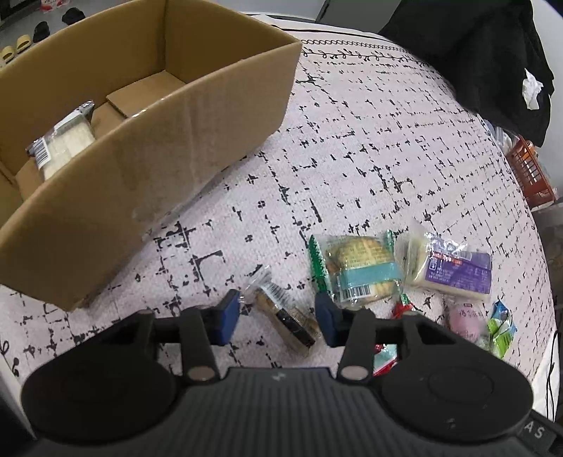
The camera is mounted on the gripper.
> Quick one: the spot at pixel (390, 95) nearer the lens than the spot at pixel (447, 194)? (yes/no)
No
> Between the spot at pixel (254, 37) and the spot at pixel (68, 176), what's closest to the camera?
spot at pixel (68, 176)
> Range to the spot at pixel (166, 333) (inches)? Roughly is fine.
3
> From the camera, how far is the spot at pixel (463, 197) (inches)? Roughly is fine.
10
> How far is the spot at pixel (149, 200) from where the picture was taken (inches)? Roughly is fine.
5
